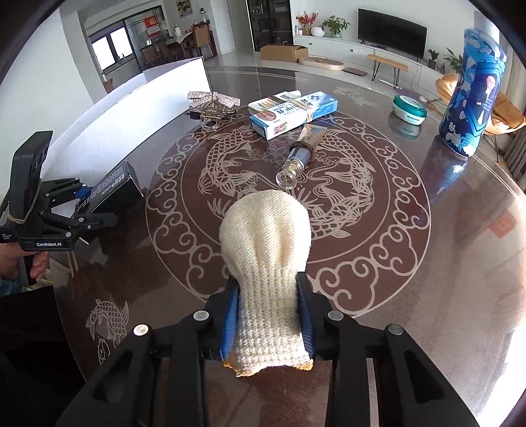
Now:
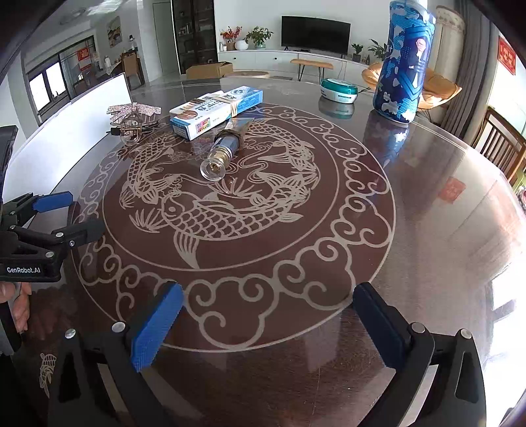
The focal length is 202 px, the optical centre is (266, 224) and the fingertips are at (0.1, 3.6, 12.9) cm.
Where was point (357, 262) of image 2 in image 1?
[381, 283]
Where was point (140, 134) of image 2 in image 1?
[219, 122]
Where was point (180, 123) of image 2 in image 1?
[260, 123]
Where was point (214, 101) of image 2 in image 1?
[292, 105]
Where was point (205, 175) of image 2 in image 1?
[280, 183]
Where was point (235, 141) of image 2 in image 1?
[308, 154]
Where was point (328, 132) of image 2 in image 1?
[391, 157]
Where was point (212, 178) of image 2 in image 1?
[285, 186]
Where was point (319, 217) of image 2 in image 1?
[363, 239]
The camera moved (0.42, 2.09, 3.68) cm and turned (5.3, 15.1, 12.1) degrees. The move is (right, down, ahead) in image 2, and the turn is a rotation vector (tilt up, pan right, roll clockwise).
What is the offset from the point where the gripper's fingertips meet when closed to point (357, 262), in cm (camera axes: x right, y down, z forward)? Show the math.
Same point in image 1: (381, 283)
Lens distortion: too large to triangulate
Depth ≈ 12.5 cm
Right of the camera ≈ 6.1 cm
Down from the camera ≈ 2.5 cm
From the fingertips = (right, down, depth) - fingertips = (6.1, 2.5, 12.5) - (0.1, 3.6, 12.9) = (6.0, -1.1, -0.4) cm
Between the fingers? no
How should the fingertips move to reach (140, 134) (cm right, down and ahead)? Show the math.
Same point in image 1: (219, 122)
Lens distortion: too large to triangulate
Depth ≈ 23.0 cm
Right of the camera ≈ -18.4 cm
Down from the camera ≈ -13.1 cm
From the fingertips = (right, down, depth) - fingertips = (-18.4, -13.1, 23.0) - (0.1, 3.6, 12.9) = (-18.5, -16.7, 10.1) cm
Between the fingers? no
